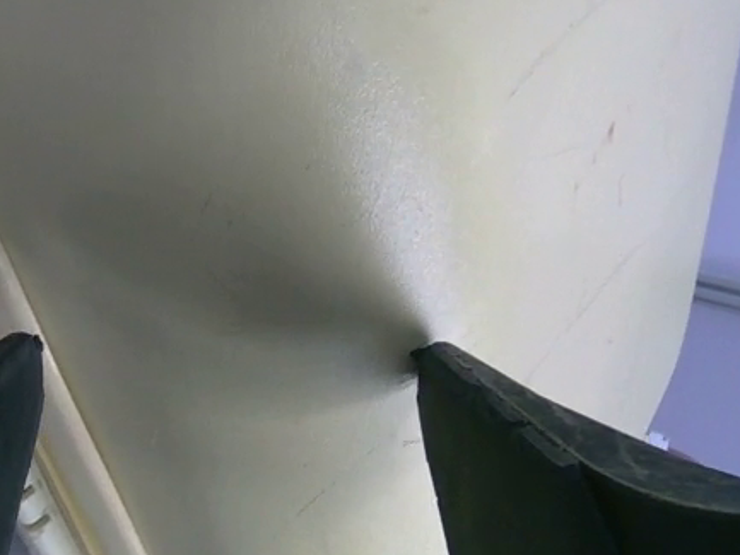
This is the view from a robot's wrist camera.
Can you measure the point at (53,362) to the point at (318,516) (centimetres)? Approximately 6.5 centimeters
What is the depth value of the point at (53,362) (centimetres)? Approximately 14.2 centimeters
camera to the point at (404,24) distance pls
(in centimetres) Approximately 13.4 centimeters
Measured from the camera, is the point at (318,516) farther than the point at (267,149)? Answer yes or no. Yes
